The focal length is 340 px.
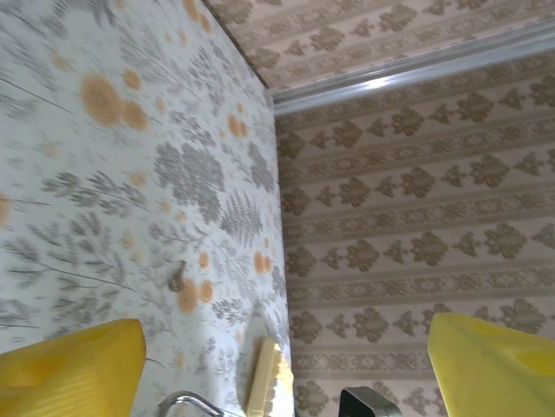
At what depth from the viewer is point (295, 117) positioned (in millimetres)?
847

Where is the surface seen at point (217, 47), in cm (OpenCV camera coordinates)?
(-10.5, -26.7, 55.6)

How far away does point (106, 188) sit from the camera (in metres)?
0.296

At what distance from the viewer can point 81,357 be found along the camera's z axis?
7.0 cm

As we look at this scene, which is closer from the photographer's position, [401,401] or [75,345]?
[75,345]

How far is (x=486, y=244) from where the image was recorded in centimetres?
64.8

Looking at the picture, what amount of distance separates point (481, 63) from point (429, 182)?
280 mm

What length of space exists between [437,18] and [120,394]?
76.8 cm

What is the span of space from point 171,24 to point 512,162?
658 mm

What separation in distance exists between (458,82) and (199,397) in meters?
0.766

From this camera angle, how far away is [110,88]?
0.317 metres

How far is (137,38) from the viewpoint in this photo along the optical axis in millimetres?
365

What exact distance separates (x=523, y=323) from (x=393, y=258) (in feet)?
0.817

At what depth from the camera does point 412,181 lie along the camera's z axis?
0.719m

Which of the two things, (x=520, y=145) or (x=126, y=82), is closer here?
(x=126, y=82)

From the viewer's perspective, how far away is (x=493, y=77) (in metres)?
0.704

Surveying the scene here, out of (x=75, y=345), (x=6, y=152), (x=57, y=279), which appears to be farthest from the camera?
(x=57, y=279)

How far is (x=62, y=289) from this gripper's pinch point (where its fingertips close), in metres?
0.222

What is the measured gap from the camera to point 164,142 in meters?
0.384

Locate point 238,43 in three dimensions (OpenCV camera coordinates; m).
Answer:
(-0.083, -0.329, 0.667)

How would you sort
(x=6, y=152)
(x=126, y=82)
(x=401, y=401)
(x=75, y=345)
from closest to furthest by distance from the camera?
(x=75, y=345), (x=6, y=152), (x=126, y=82), (x=401, y=401)

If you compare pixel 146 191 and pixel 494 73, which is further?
pixel 494 73

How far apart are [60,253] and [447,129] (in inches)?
28.64

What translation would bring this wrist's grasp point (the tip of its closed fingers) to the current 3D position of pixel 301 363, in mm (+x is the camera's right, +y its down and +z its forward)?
(43, 294, 623)

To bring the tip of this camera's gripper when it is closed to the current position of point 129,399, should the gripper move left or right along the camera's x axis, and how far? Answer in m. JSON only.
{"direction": "left", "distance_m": 0.041}

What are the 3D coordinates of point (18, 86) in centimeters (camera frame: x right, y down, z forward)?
(-18.4, -8.6, 23.5)

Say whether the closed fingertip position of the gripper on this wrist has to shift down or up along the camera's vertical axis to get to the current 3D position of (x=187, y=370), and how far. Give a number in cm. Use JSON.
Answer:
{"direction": "down", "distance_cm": 14.1}
